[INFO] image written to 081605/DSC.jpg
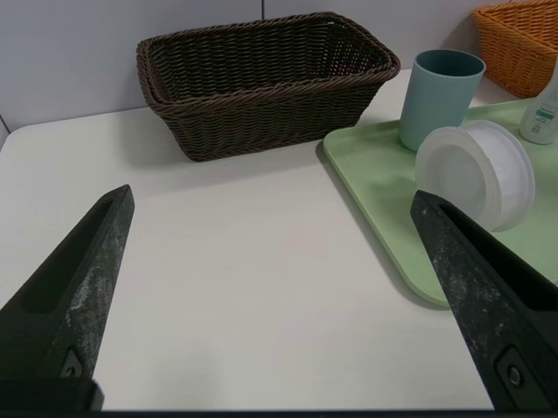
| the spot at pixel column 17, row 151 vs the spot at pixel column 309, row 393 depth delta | 217 millimeters |
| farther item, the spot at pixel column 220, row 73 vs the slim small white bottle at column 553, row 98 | the spot at pixel column 220, row 73 |
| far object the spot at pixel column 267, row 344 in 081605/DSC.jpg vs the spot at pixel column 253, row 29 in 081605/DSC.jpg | the spot at pixel column 253, row 29 in 081605/DSC.jpg |
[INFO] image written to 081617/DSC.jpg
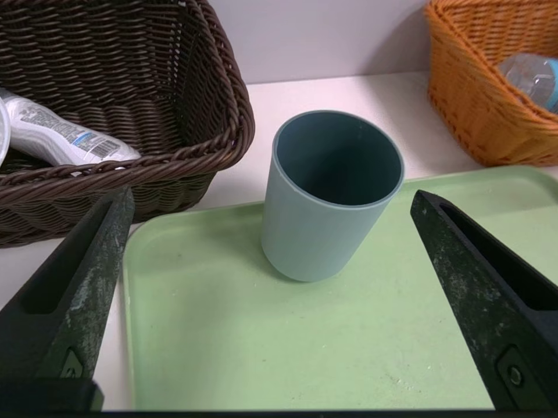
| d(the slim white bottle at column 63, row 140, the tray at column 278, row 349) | 212 millimeters |
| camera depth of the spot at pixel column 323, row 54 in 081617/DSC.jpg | 402 millimeters |
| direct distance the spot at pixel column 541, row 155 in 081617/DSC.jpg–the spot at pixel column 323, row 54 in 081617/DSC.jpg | 224 millimeters |
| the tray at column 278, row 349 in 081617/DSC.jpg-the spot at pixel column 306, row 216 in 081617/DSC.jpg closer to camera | the spot at pixel column 306, row 216 in 081617/DSC.jpg |
